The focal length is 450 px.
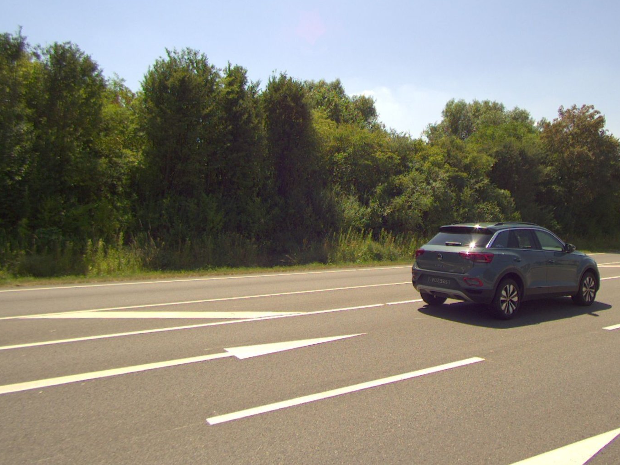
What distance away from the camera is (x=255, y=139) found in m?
19.0

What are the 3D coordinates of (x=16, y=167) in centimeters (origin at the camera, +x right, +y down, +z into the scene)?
(-899, -192, 1433)

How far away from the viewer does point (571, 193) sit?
110 ft

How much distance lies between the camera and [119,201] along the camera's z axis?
16.1 meters

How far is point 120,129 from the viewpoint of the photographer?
18.2 m

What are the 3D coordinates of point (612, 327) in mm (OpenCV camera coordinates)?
(4500, 1351, 6437)

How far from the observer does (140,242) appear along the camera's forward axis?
607 inches

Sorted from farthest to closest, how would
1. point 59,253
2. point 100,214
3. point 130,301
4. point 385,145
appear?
point 385,145 → point 100,214 → point 59,253 → point 130,301

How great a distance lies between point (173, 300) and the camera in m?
8.65

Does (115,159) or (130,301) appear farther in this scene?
(115,159)

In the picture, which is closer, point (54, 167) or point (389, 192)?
point (54, 167)

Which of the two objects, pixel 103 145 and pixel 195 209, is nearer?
pixel 103 145

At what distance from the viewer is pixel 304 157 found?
2043cm

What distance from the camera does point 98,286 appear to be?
1031cm

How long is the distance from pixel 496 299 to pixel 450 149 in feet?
71.9

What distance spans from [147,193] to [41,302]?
9319 mm

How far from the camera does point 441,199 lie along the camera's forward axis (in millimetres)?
24570

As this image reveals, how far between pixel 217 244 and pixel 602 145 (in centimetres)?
3190

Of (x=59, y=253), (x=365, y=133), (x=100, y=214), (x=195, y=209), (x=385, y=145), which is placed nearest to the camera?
(x=59, y=253)

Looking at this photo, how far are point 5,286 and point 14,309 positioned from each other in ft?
10.2

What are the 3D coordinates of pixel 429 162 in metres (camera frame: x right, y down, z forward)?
(7.20, -4.06, 26.67)

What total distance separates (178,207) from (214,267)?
3.88m

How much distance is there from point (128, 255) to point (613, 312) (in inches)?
511
